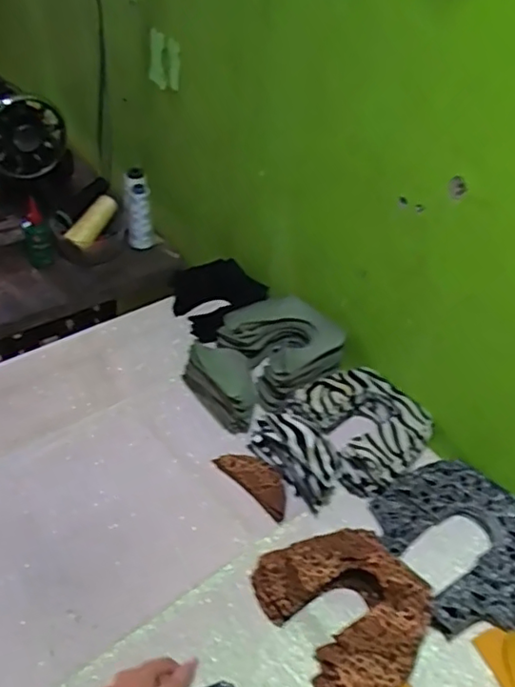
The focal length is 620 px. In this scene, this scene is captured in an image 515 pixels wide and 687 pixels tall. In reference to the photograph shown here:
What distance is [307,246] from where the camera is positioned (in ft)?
3.000

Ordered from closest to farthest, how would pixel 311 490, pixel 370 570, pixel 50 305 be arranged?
pixel 370 570 < pixel 311 490 < pixel 50 305

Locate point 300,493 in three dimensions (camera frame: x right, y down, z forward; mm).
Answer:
(52, 181, 747)

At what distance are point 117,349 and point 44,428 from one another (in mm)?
165

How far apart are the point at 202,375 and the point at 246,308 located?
138 mm

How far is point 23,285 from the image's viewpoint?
102.1 centimetres

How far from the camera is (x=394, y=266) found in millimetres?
805

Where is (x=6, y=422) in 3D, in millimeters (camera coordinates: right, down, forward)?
(-328, 103, 803)

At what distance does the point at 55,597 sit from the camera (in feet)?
2.129

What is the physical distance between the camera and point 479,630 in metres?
0.642

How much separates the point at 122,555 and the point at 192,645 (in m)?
0.135

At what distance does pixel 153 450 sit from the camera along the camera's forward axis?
797 mm

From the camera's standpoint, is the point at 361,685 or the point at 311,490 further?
the point at 311,490

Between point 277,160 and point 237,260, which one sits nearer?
point 277,160

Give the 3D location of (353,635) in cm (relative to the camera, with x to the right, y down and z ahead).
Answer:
(9.5, 28.7, 60.5)

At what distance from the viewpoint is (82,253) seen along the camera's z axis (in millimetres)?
1072

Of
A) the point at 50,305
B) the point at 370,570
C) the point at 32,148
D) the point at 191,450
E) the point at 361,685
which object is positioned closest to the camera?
the point at 361,685

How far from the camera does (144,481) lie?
0.764 m

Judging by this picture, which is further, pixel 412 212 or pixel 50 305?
pixel 50 305

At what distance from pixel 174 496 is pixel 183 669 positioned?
219mm

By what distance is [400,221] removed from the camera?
76.2 centimetres

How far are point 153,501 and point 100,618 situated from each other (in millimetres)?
151

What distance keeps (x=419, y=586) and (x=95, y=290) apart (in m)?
0.699
